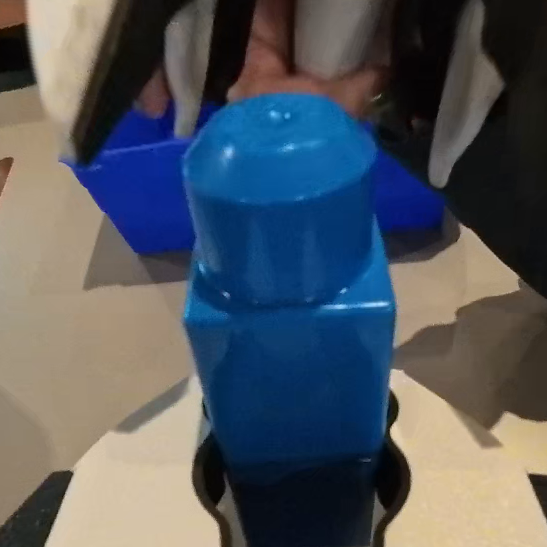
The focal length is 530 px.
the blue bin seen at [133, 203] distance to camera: 0.448 meters
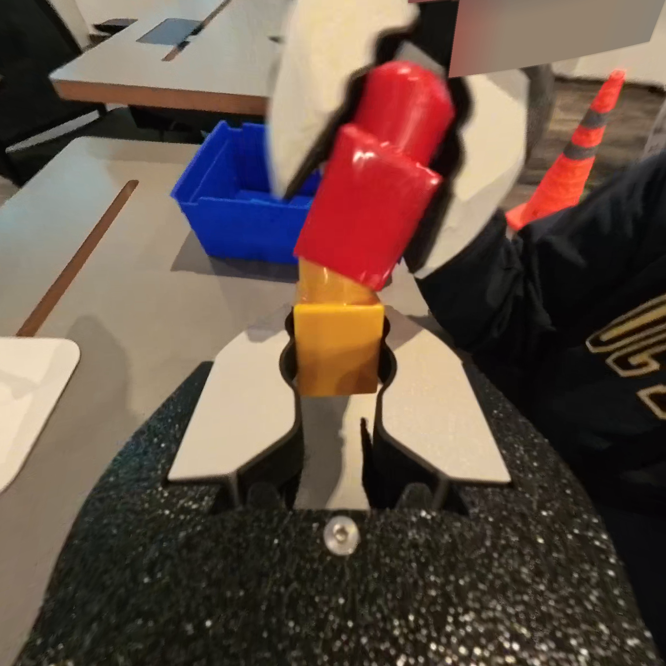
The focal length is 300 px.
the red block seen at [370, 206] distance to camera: 0.082 meters
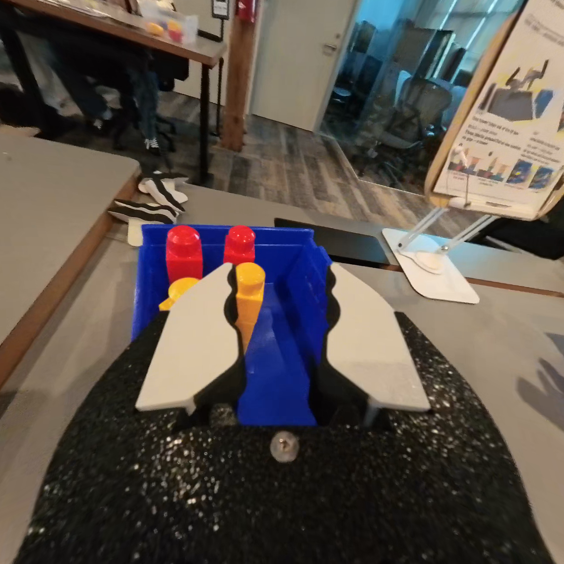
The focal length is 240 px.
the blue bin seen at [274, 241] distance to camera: 0.323 meters
